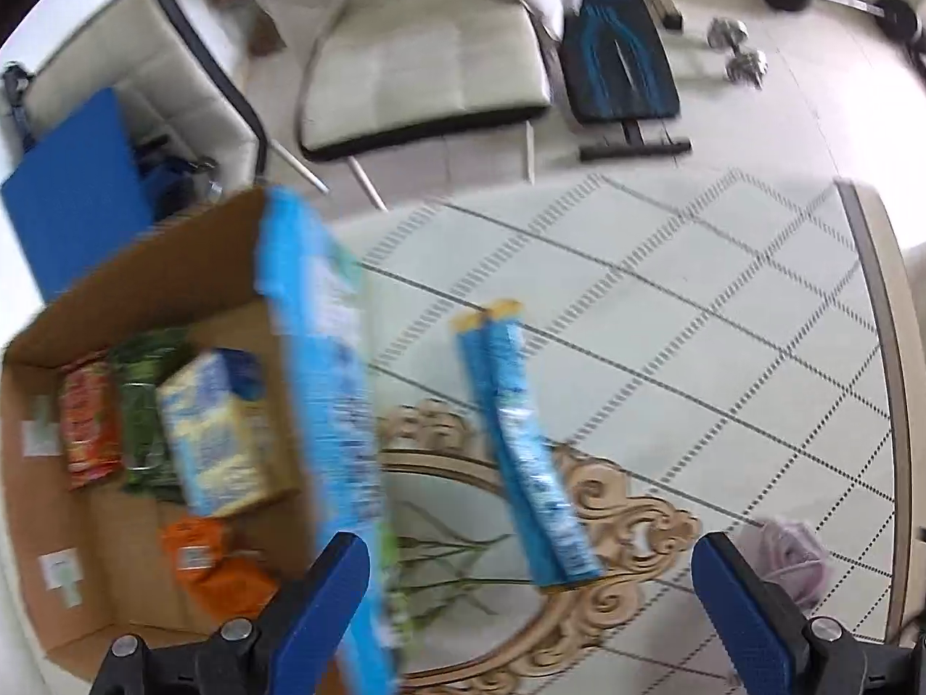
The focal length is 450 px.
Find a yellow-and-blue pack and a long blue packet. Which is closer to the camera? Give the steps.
Yellow-and-blue pack: at (223, 433), depth ≈ 20.3 cm
Long blue packet: at (525, 454), depth ≈ 23.6 cm
Compare the depths: 20.3 < 23.6
Answer: yellow-and-blue pack
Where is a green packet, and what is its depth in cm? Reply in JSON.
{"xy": [144, 411], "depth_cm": 21.1}
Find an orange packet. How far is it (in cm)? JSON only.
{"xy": [216, 563], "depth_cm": 20.4}
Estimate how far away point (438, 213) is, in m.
0.26
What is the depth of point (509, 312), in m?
0.24
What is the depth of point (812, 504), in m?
0.26
